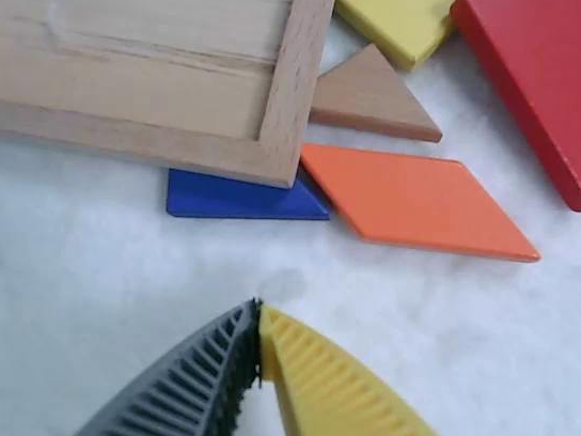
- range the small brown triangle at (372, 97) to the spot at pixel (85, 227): 9.3 cm
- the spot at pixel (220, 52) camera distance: 14.2 cm
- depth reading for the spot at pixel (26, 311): 14.3 cm
